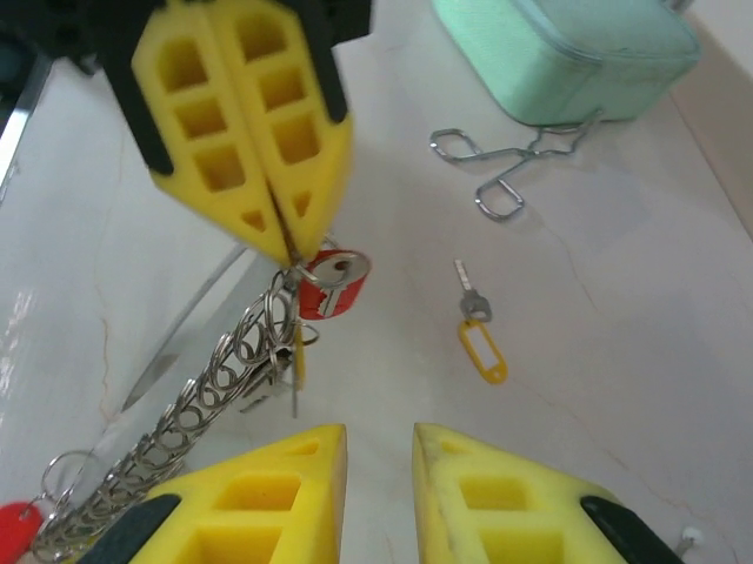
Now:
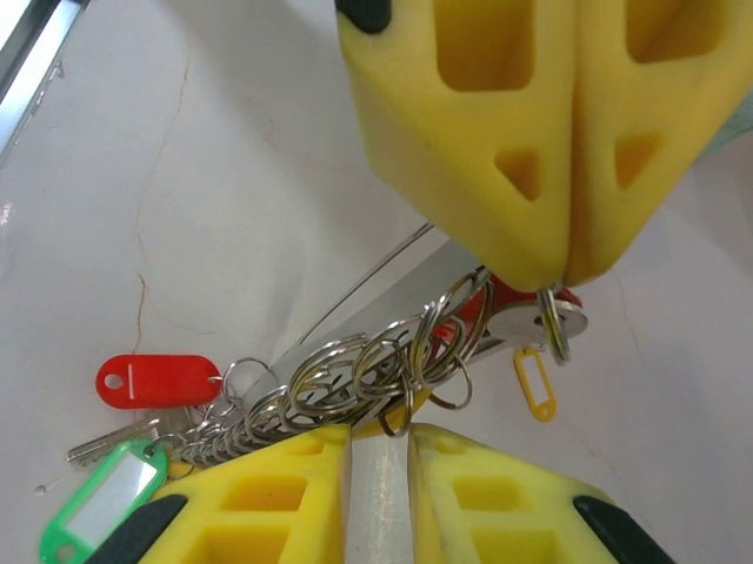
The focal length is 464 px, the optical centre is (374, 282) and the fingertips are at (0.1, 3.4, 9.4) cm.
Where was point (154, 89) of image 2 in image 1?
[97, 166]
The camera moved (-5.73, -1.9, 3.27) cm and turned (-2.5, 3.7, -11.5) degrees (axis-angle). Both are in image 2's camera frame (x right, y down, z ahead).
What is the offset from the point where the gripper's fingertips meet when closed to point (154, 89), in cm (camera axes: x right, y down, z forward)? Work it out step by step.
Match in image 1: (97, 166)
Lens distortion: small
Without the rotation = (97, 166) rotated by (2.5, -3.7, 11.5) degrees = (83, 80)
Parallax in x = 83 - 154 = -71 px
Pixels from centre = 83 - 374 = -291 px
Depth = (focal length * move right - pixels from centre * move ahead) / parallax = (464 * (-5.73) - (-291) * 3.27) / (-71) = (-2658.72 - (-951.57)) / (-71) = -1707.15 / (-71) = 24.0 cm
Right of the camera = (x - centre x) * depth / focal length = (154 - 374) * 24.0 / 464 = -11.4 cm
Down from the camera = (y - centre y) * depth / focal length = (89 - 282) * 24.0 / 464 = -10.0 cm
From the fingertips = (right, down, depth) - fingertips = (-11.4, -10.0, 24.0) - (0.1, 3.4, 9.4) = (-11.5, -13.4, 14.6) cm
Between the fingers? no
